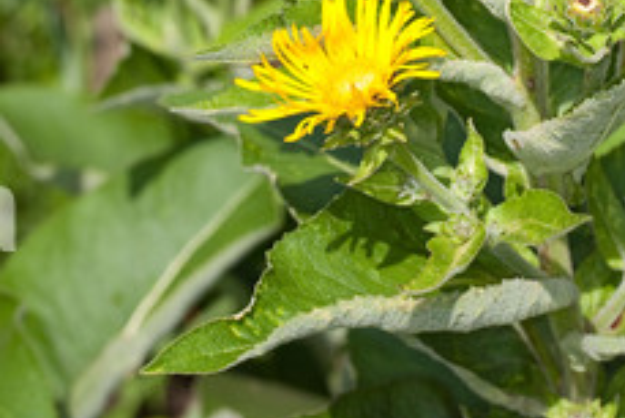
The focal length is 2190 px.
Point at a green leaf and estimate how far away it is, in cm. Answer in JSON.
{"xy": [356, 290], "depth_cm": 68.2}
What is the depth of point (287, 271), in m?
0.675
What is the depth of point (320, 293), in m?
0.674
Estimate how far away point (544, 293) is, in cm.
69.8
